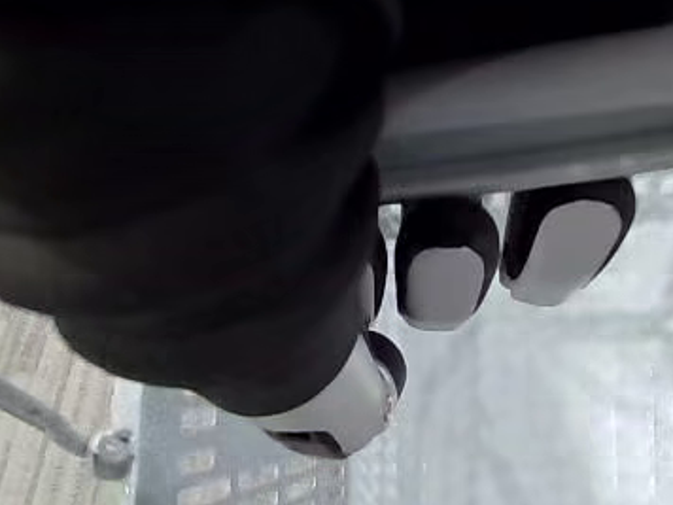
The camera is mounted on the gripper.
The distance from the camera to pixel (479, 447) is 32.1 cm.
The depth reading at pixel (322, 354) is 8.0 cm.
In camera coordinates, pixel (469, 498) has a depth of 31.1 cm.
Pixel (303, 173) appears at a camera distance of 5.5 cm.
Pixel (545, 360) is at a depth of 33.3 cm.
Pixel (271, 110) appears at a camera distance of 5.0 cm.
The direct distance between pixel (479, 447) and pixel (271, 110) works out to 31.2 cm.
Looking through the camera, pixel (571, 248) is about 9.5 cm away.
